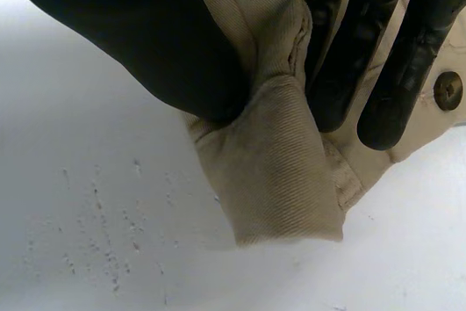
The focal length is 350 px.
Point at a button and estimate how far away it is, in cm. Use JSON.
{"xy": [448, 90], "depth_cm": 18.4}
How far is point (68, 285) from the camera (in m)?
0.101
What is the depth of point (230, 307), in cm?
11.8
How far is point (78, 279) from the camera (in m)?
0.102
